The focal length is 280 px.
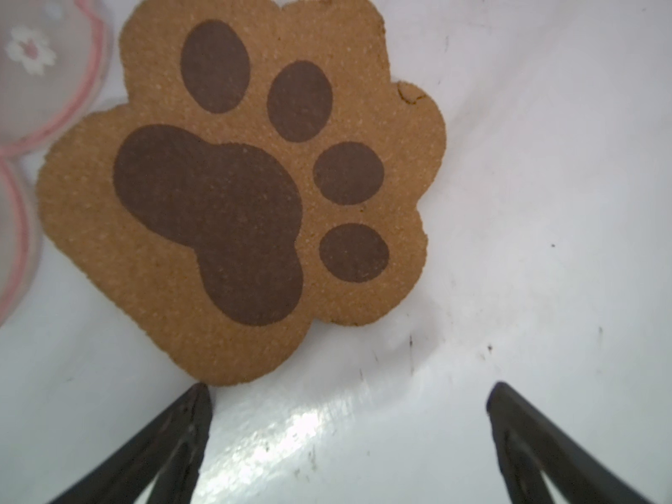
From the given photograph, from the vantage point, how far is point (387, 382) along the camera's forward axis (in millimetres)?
115

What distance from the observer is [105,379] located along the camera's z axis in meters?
0.096

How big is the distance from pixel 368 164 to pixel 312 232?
0.030m

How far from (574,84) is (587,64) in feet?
0.035

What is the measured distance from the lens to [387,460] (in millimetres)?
118

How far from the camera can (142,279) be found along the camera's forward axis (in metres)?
0.092

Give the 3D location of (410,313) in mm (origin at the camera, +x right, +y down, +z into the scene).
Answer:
(30, 23, 113)

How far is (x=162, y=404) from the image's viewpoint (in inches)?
3.94

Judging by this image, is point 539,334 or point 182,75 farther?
point 539,334

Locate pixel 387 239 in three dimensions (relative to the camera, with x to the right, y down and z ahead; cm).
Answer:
(1.9, -0.5, 10.5)

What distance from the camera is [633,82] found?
0.396 feet

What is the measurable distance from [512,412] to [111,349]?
125 millimetres

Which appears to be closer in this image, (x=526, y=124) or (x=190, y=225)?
(x=190, y=225)

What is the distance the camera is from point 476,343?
4.74 inches

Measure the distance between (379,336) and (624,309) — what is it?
0.126 metres

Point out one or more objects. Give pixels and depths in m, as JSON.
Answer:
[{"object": "glossy white marble tabletop", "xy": [304, 420], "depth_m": 0.110}, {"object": "translucent pink flower-shaped coaster", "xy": [42, 65], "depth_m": 0.081}]

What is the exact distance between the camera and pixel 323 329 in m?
0.108

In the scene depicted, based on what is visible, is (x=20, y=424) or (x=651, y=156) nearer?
(x=20, y=424)
